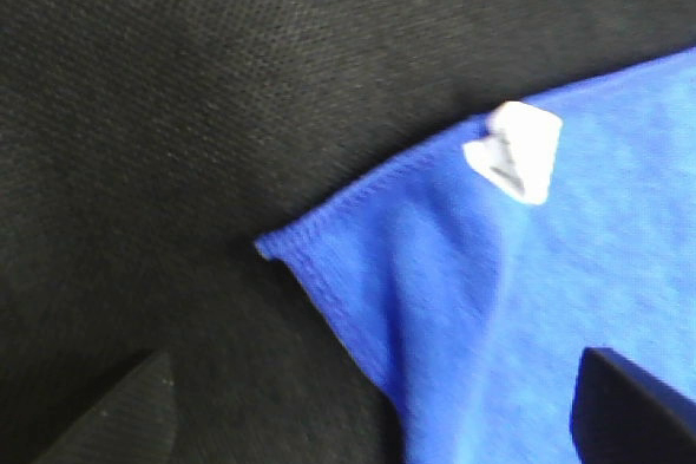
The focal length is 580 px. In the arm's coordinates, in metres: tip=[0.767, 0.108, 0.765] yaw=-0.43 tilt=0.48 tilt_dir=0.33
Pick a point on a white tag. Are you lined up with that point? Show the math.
White tag: pixel (514, 157)
Where the gripper would land: (339, 363)
Error right in the image ≈ 0.045 m
Error up in the image ≈ 0.051 m
Image right, in the arm's axes = (cos(yaw), sin(yaw)) = (cos(-0.43), sin(-0.43)) = (0.909, -0.417)
Image up, in the arm's axes = (-sin(yaw), cos(yaw)) = (0.417, 0.909)
Move = error right × image right + error up × image up = 0.045 × (0.909, -0.417) + 0.051 × (0.417, 0.909) = (0.062, 0.028) m
New position = tip + move = (0.767, 0.108) + (0.062, 0.028) = (0.829, 0.136) m
Distance to move = √(0.062² + 0.028²) = 0.068 m
Lined up (within 0.02 m)? 0.068 ≥ 0.02, so no
